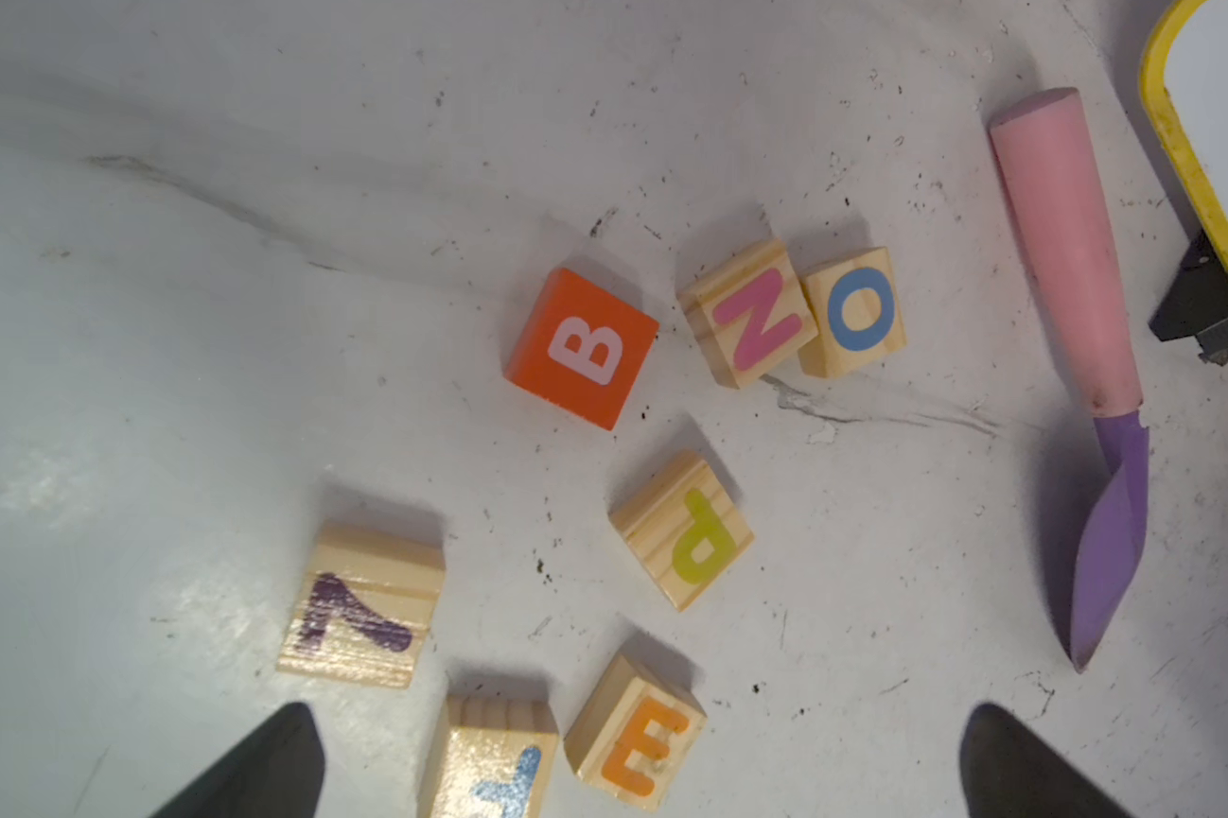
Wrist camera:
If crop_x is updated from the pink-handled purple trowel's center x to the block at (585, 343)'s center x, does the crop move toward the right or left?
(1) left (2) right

1

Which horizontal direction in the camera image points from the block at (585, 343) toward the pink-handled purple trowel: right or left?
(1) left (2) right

2

